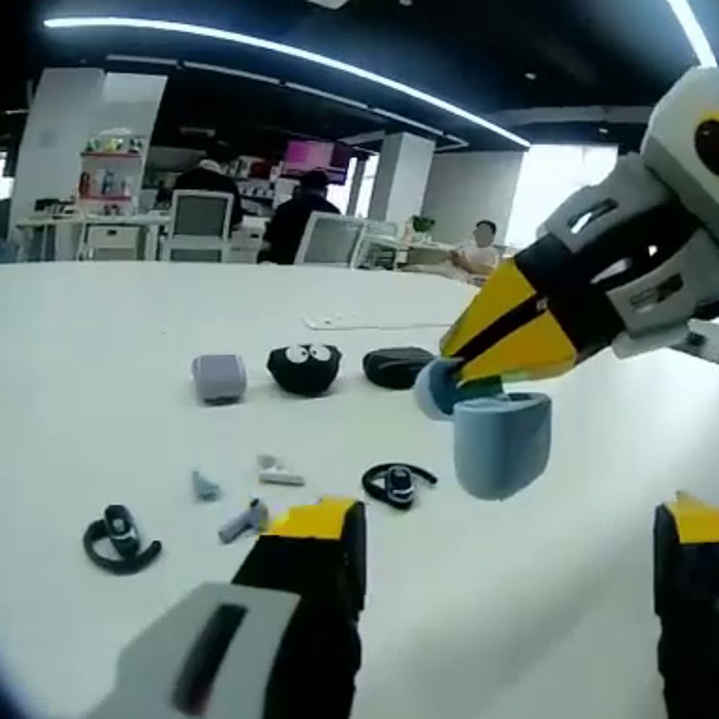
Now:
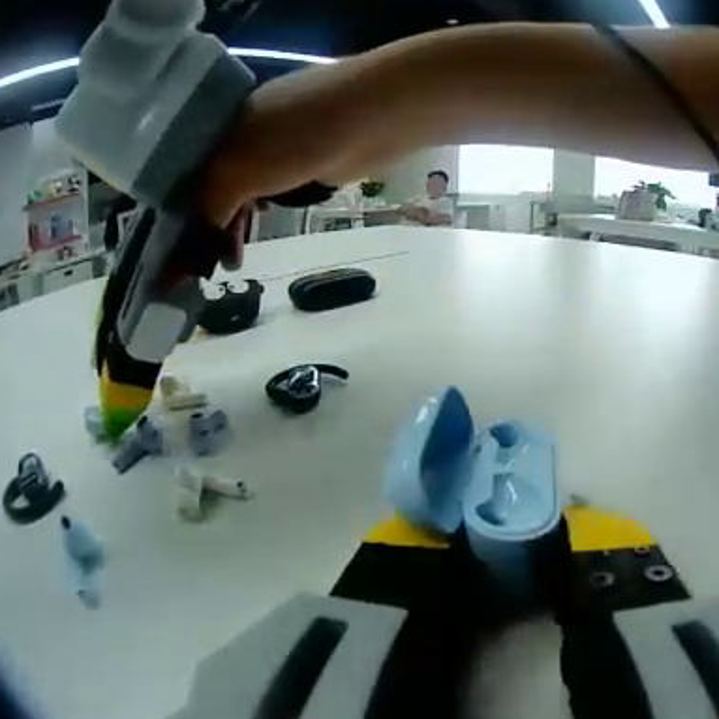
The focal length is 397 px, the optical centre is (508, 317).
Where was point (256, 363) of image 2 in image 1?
[342, 444]
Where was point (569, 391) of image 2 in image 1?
[615, 522]
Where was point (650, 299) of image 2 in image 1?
[684, 425]
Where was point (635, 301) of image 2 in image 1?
[672, 427]
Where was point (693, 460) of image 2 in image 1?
hidden
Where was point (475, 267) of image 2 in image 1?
hidden
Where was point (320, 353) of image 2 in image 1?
[402, 446]
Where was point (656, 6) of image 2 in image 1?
out of view
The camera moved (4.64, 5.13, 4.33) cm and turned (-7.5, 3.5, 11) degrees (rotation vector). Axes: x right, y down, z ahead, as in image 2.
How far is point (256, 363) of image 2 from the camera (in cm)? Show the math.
Match in image 1: (342, 444)
Lens distortion: too large to triangulate
Depth ≈ 22.5 cm
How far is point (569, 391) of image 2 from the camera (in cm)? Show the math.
Match in image 1: (615, 522)
Lens distortion: too large to triangulate
Depth ≈ 21.3 cm
